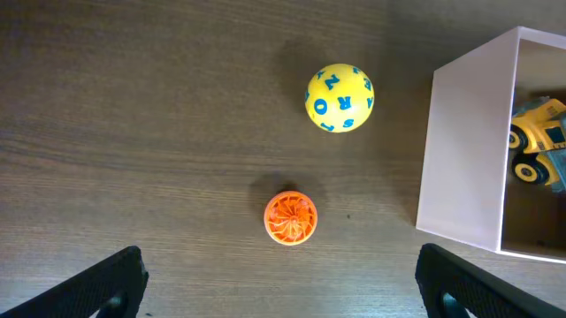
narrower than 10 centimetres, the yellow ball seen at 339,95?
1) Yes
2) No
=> 1
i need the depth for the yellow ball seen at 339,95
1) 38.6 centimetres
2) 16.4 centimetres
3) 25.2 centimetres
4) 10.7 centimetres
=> 3
